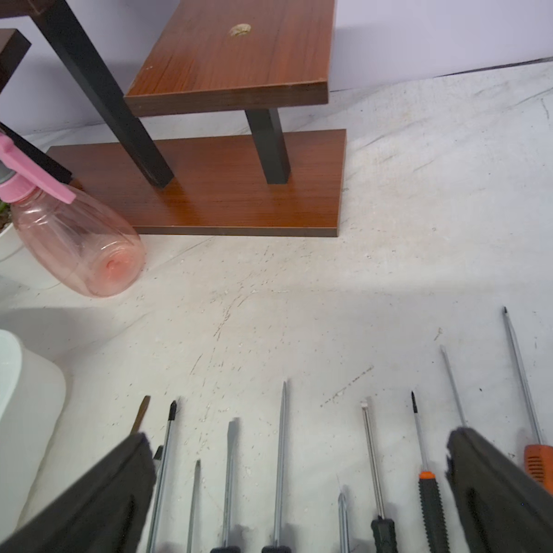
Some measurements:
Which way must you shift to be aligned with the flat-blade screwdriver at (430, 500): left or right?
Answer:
Right for the flat-blade screwdriver at (430, 500).
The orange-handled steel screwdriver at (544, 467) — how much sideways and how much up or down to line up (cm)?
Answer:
15.7 cm to the right and 10.6 cm down.
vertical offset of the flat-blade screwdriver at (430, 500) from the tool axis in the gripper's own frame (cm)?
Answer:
Looks like 13.1 cm down.
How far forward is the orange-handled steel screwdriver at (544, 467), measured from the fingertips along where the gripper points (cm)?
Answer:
6.4 cm forward.
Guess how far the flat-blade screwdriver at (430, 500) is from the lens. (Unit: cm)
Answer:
20.6 cm from the camera.
